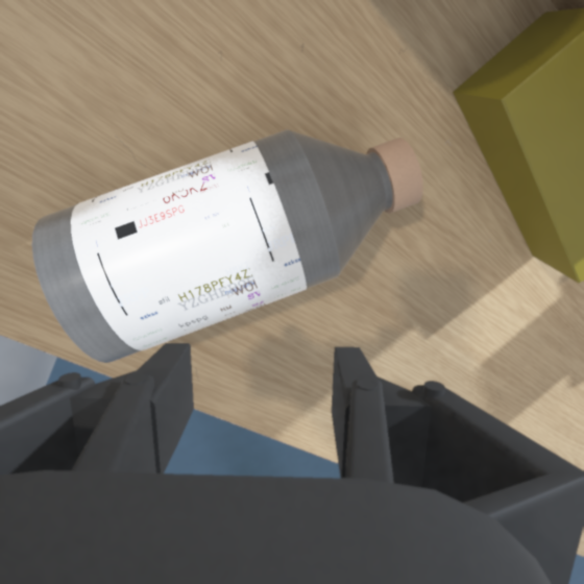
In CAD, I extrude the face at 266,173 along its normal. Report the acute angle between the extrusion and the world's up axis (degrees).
53°.
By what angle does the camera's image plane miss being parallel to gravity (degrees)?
57°.
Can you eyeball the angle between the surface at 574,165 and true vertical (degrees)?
90°.
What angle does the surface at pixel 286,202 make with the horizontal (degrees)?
29°.
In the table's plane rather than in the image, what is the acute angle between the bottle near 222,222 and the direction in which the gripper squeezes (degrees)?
17°.
